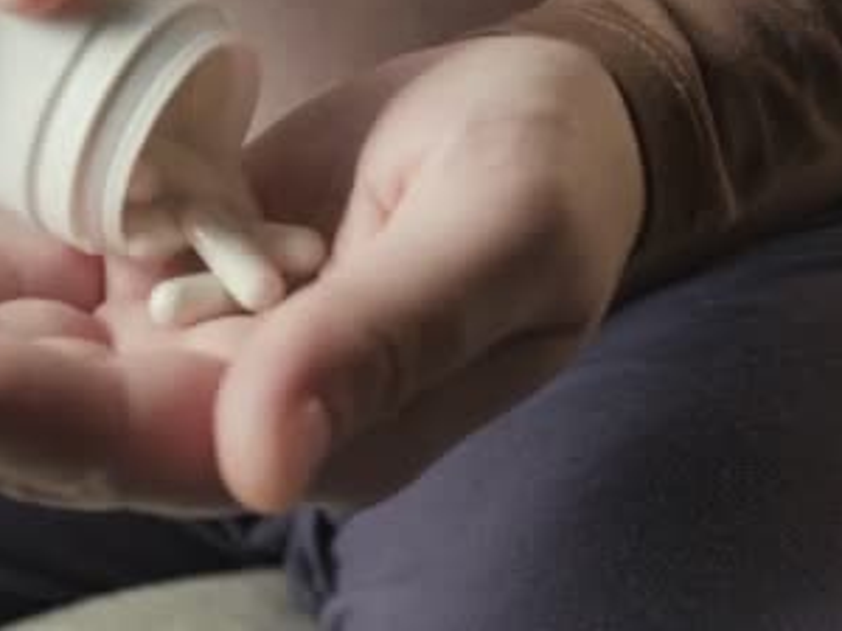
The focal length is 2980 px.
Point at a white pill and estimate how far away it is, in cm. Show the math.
Pixel: (234, 259)
Edges: (189, 208), (276, 304)
Apparent span = √((276 − 189)² + (304 − 208)²) = 130 px
Real span ≈ 1.9 cm
Depth = focal length × real span ÷ apparent span = 2980 × 1.9 ÷ 130 = 43.6 cm
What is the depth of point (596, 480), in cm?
50.0
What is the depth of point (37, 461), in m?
0.39
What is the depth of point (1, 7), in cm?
43.3
